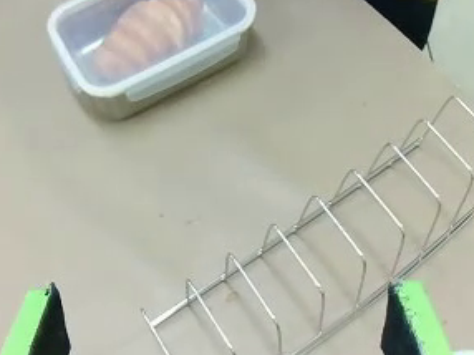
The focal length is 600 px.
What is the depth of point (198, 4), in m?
0.64
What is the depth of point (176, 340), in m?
0.47
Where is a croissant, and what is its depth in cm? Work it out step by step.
Location: (156, 27)
Edge pixels: (94, 58), (201, 5)
Size in the image = √((201 − 94)² + (58 − 5)²) = 119 px
Actual size ≈ 12.7 cm
Distance from the camera = focal length × actual size ÷ size in the image = 600 × 12.7 ÷ 119 = 64.0 cm
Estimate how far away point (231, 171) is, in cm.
54.7
